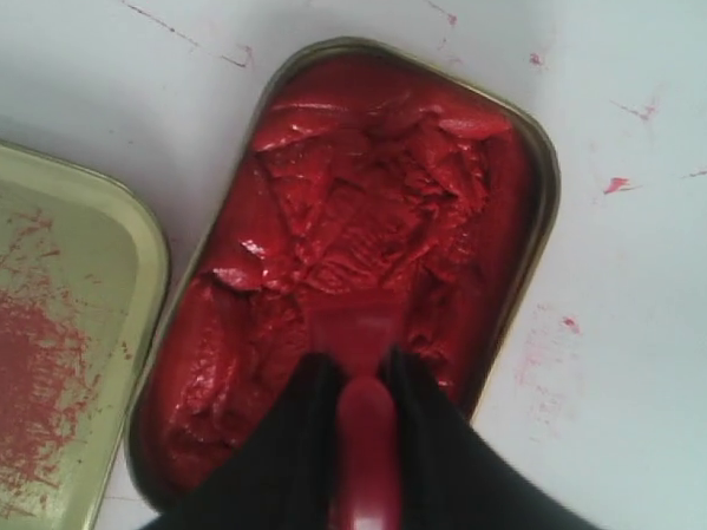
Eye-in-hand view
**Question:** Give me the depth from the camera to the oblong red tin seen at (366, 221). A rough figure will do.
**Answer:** 7 inches

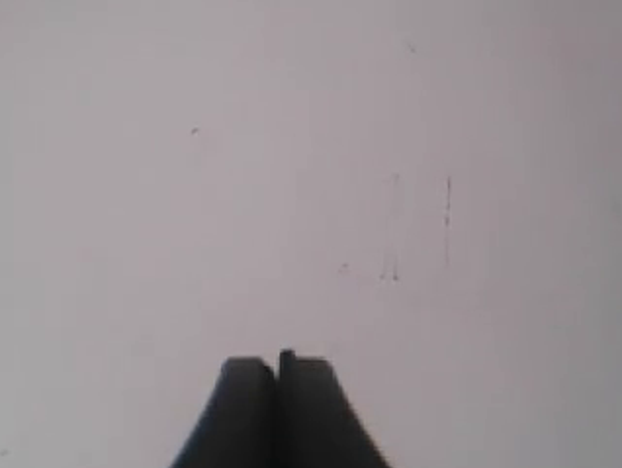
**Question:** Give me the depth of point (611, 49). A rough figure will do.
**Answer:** 15 inches

